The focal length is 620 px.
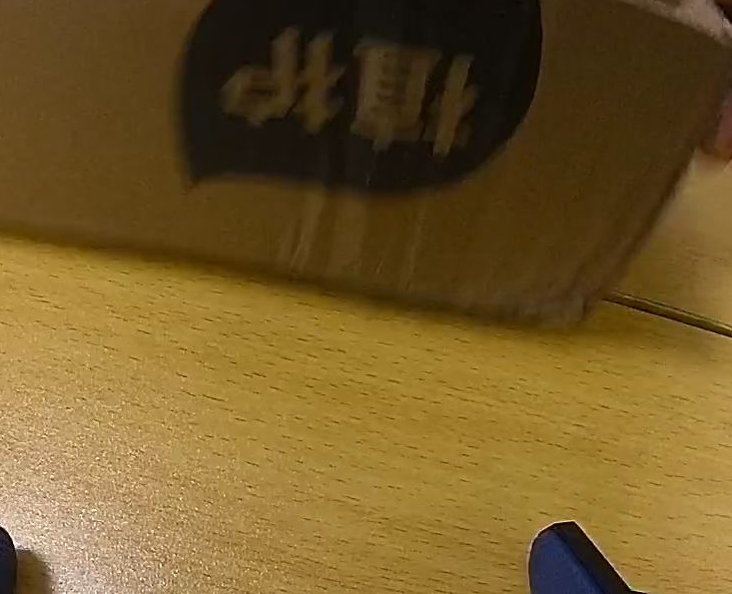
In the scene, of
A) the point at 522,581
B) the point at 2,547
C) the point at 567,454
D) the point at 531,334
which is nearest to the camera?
the point at 2,547

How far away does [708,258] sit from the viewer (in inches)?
7.42

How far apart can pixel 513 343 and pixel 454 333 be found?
0.016 meters

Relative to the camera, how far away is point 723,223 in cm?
20.4

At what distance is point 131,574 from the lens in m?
0.104

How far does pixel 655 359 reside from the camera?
15.6 cm

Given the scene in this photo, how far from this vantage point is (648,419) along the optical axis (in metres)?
0.143

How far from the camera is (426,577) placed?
0.367 feet

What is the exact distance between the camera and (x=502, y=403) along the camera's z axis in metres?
0.141

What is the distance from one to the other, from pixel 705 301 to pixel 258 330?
0.451 feet

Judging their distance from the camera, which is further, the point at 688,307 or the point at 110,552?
the point at 688,307

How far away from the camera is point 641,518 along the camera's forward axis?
0.408 feet

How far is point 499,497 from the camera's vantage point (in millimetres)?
125

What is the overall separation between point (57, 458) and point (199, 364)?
40 millimetres

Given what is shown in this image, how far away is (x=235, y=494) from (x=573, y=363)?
9.0 cm

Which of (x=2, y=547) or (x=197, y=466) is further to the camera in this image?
(x=197, y=466)

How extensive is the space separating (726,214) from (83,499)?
234 mm

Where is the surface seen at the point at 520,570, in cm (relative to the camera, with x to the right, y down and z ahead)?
(3.3, 5.5, 11.5)

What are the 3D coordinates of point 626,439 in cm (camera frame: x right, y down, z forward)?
(6.5, 3.3, 13.8)

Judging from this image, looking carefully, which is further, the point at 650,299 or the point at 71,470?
the point at 650,299

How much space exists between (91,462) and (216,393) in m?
0.032

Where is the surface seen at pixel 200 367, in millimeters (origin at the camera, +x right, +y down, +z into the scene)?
(-38, 16, 138)

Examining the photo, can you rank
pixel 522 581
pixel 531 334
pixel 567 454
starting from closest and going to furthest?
pixel 522 581 < pixel 567 454 < pixel 531 334
